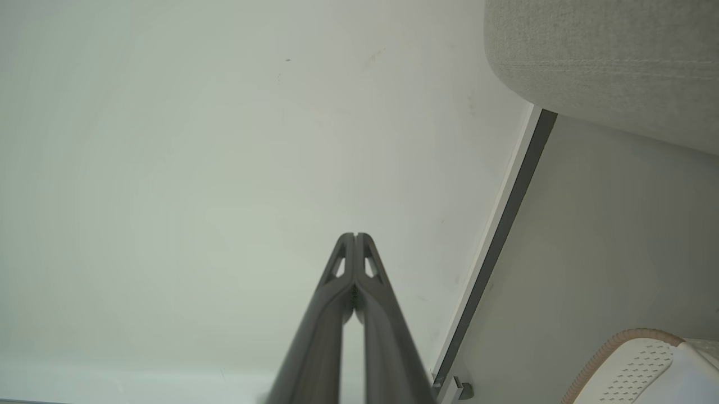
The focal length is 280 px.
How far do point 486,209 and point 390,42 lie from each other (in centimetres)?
46.3

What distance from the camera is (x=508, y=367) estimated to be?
727 millimetres

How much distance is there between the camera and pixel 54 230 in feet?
2.202

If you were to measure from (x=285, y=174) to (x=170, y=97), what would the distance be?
0.271 metres

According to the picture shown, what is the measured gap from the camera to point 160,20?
479 millimetres

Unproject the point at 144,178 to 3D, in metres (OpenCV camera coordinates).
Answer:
(-0.495, -0.105, 0.623)

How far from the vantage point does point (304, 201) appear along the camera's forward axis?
675 mm

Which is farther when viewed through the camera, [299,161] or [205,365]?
[205,365]

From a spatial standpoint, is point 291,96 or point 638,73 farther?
point 291,96

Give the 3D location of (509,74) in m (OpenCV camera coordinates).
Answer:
(0.170, -0.168, 0.301)

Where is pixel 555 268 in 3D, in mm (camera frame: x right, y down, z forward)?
(438, 99, 597)

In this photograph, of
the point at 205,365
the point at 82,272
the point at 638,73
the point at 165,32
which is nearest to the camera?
the point at 638,73

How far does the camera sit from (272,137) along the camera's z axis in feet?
1.959

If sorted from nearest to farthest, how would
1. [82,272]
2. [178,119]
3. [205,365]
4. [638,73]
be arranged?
1. [638,73]
2. [178,119]
3. [82,272]
4. [205,365]

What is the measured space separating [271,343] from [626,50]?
40.68 inches

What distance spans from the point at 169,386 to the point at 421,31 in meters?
1.397

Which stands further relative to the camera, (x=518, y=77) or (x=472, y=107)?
(x=472, y=107)

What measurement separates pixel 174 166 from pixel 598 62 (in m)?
0.729

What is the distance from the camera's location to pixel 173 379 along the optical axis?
997mm

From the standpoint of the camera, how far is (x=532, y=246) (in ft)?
2.200

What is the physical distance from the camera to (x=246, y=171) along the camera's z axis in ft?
2.071

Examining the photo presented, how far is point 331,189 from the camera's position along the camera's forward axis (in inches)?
26.17

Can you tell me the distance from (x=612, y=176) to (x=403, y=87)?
42.6cm
